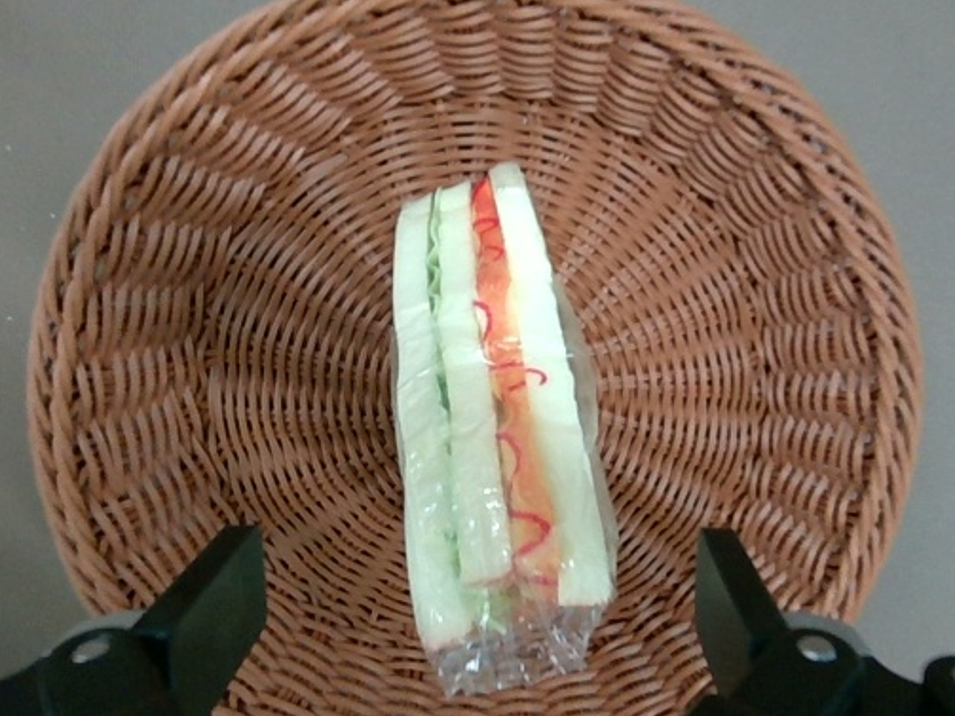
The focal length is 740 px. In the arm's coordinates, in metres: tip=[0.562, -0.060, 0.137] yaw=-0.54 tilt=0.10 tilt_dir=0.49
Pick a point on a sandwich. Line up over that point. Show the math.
Sandwich: at (494, 428)
Going straight down, the gripper lands at: (487, 514)
Gap right in the picture ~ 0.002 m
Gap up in the picture ~ 0.018 m
Picture right, in the arm's axes = (cos(yaw), sin(yaw)) = (cos(-0.54), sin(-0.54)) = (0.858, -0.514)
Picture up, in the arm's axes = (-sin(yaw), cos(yaw)) = (0.514, 0.858)
Move = gap right * picture right + gap up * picture up = 0.002 * (0.858, -0.514) + 0.018 * (0.514, 0.858) = (0.011, 0.014) m
Target = tip + move = (0.562, -0.060) + (0.011, 0.014) = (0.573, -0.046) m
Length of the move = sqrt(0.011**2 + 0.014**2) = 0.018 m
Lined up to begin with (within 0.02 m)? 0.018 < 0.02, so yes
